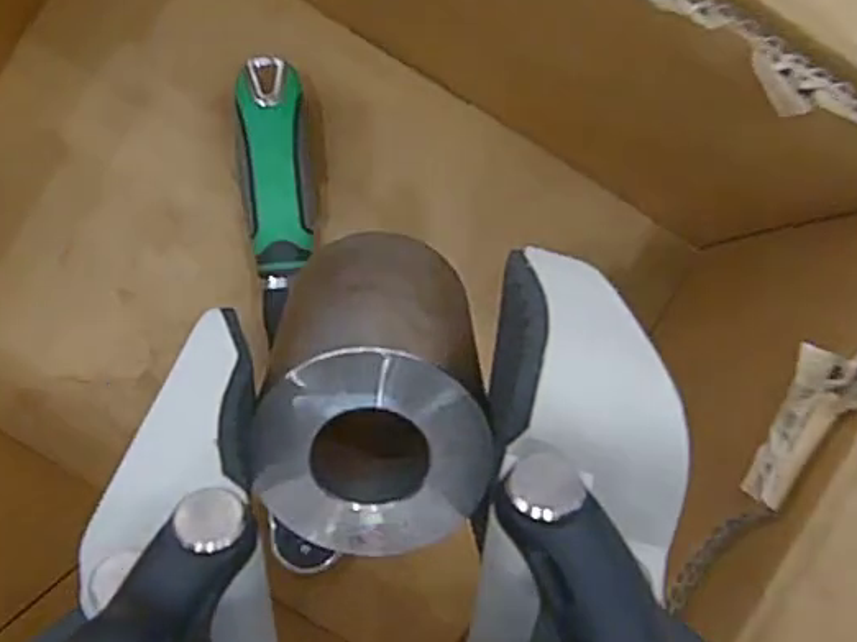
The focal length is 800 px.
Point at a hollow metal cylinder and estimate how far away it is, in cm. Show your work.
Pixel: (370, 434)
Opposite edges: (263, 394), (481, 394)
Size in pixels = 481 − 263 = 218 px
Actual size ≈ 3.0 cm
Distance from the camera = focal length × actual size / size in pixels = 800 × 3.0 / 218 = 11.0 cm
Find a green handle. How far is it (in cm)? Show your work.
Pixel: (268, 91)
Opposite edges: (265, 57), (283, 275)
Size in pixels = √((283 − 265)² + (275 − 57)²) = 219 px
Actual size ≈ 8.8 cm
Distance from the camera = focal length × actual size / size in pixels = 800 × 8.8 / 219 = 32.1 cm
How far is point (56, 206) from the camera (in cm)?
33.2
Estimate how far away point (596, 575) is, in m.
0.08
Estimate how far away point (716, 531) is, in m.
0.21
